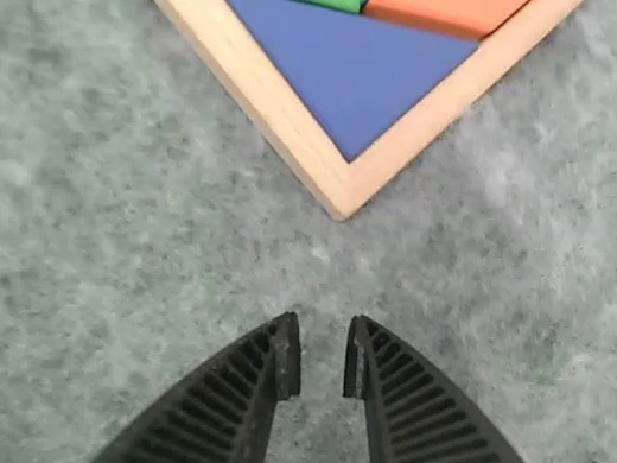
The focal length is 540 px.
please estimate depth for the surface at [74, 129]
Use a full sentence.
The distance between the lens and the surface at [74, 129] is 11.8cm.
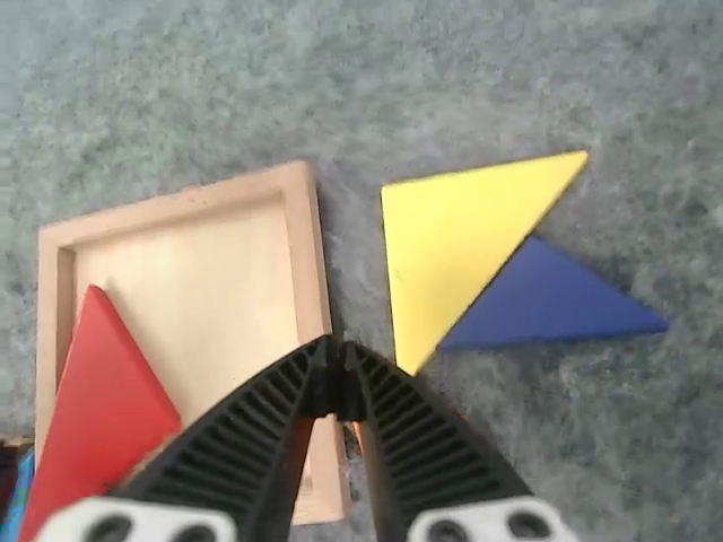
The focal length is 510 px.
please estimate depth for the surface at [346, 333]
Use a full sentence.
The distance between the lens and the surface at [346, 333] is 18.4cm.
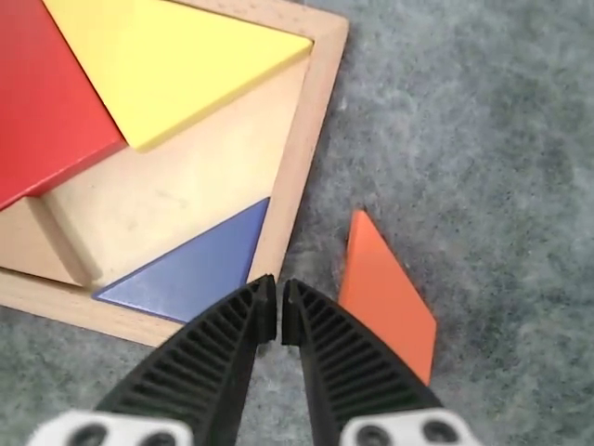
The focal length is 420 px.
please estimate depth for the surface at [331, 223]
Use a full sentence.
The distance between the lens and the surface at [331, 223] is 15.2cm.
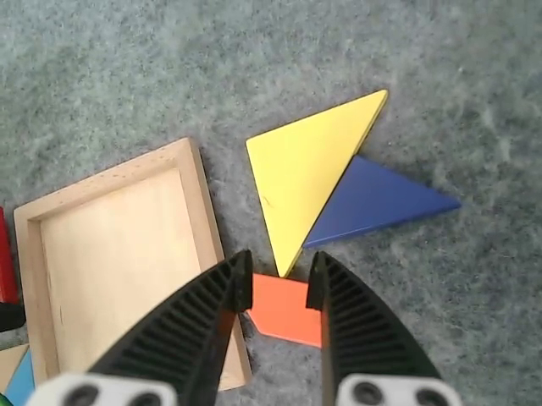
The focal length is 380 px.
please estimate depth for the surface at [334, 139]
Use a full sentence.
The distance between the lens and the surface at [334, 139] is 17.5cm.
